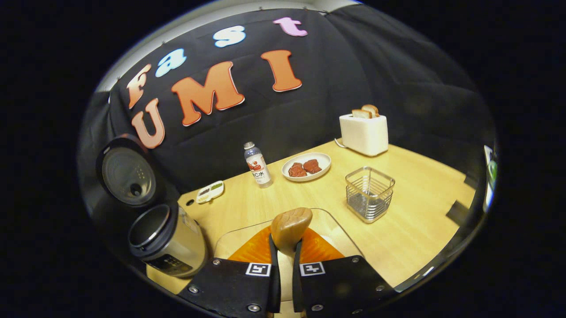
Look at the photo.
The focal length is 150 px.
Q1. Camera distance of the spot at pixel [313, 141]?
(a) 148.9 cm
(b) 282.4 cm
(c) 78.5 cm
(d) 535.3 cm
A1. c

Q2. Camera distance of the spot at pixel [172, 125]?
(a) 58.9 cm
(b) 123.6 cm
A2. a

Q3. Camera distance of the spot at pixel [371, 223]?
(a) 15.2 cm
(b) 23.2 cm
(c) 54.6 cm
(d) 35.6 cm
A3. b

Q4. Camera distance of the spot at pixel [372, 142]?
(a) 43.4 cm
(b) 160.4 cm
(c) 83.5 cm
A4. a

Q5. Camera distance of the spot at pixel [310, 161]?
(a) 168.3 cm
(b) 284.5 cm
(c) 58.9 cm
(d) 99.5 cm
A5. c

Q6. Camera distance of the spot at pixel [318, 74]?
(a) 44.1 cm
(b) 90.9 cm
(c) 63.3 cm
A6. c

